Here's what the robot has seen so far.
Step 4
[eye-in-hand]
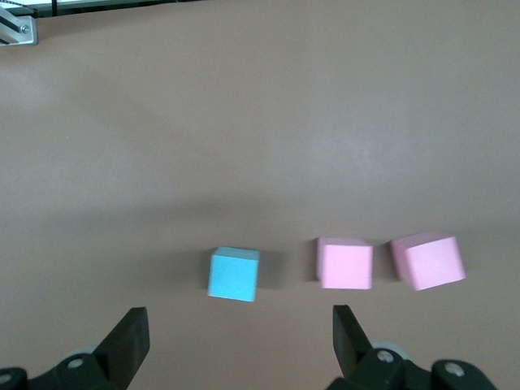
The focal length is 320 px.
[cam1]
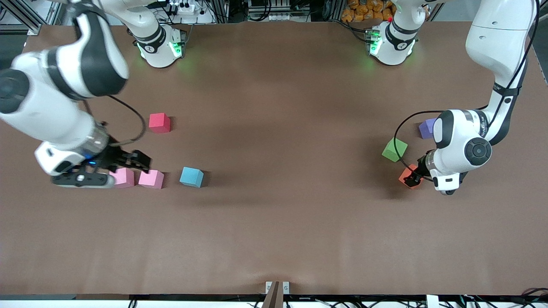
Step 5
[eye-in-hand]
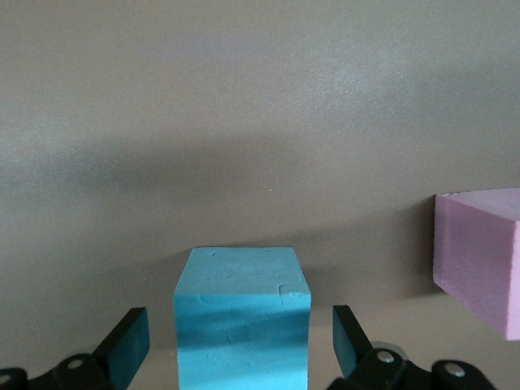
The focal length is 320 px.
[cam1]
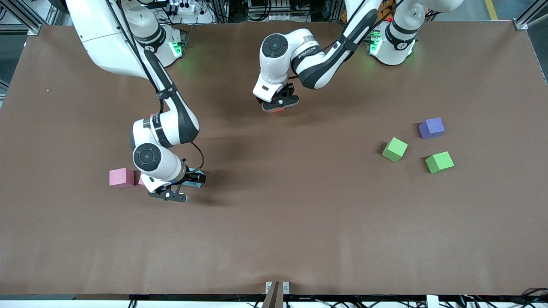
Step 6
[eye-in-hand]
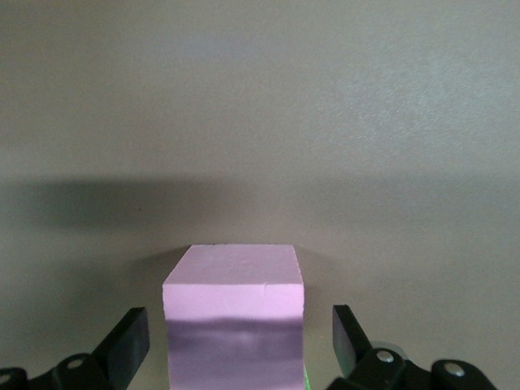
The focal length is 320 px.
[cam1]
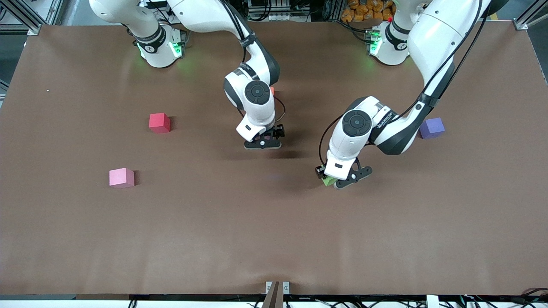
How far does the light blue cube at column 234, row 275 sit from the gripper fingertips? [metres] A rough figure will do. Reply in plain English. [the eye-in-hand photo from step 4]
Around 0.27 metres to the light blue cube at column 234, row 275.

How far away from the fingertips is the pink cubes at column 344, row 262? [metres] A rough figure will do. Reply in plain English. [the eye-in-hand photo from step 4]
The pink cubes at column 344, row 262 is 0.29 metres away.

